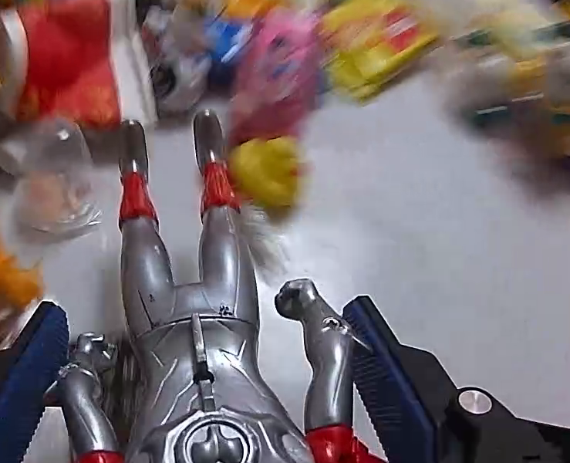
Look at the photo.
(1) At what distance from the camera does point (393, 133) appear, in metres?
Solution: It's 0.261 metres away.
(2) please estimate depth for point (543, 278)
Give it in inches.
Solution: Somewhere near 8.2 inches.
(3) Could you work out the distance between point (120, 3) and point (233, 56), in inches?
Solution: Somewhere around 2.7 inches.
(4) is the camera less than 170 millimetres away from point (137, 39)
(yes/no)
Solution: no
